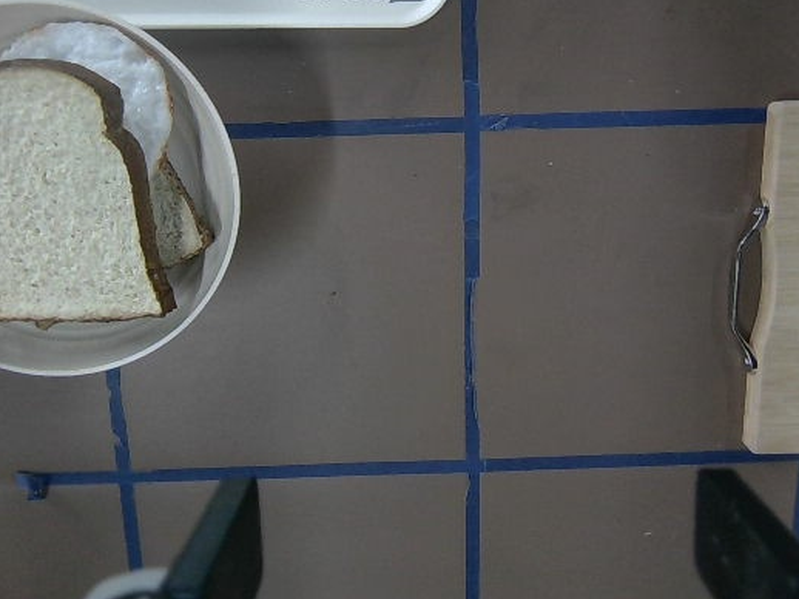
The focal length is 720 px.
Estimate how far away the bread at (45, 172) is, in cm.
35.2
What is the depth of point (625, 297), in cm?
48.1
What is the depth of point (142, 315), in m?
0.369
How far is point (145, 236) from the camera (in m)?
0.360
